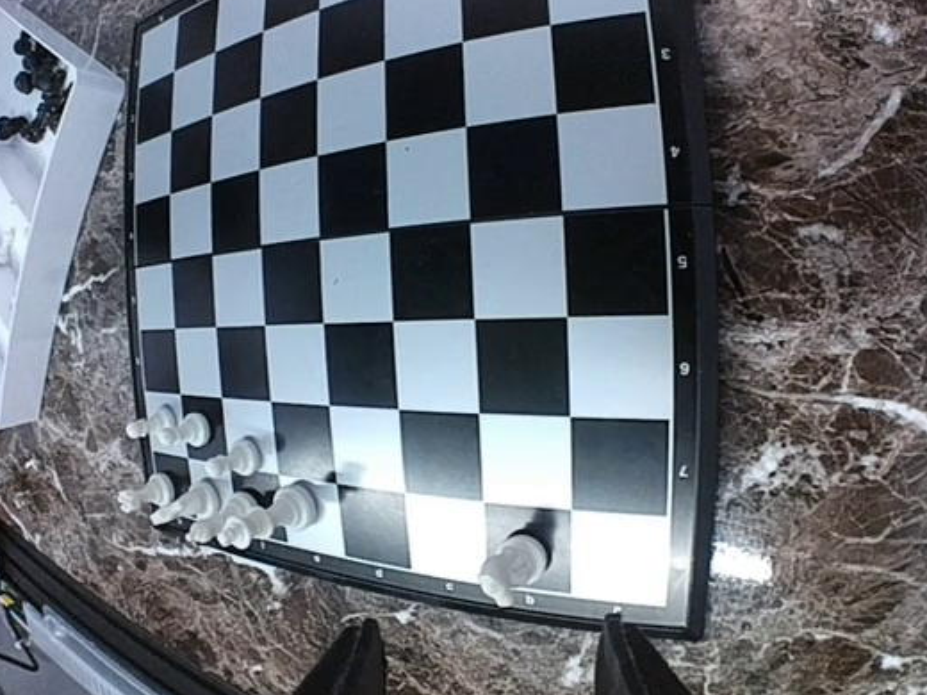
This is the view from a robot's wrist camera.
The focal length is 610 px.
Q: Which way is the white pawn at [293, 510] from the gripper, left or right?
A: Left.
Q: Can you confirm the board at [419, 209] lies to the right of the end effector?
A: Nope.
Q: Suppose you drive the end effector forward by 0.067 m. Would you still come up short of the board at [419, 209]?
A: Yep.
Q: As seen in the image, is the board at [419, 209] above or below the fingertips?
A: Above.
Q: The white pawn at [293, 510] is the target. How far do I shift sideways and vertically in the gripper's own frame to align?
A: 7.9 cm left, then 7.2 cm down.
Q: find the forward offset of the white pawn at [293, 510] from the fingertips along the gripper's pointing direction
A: 11.7 cm.
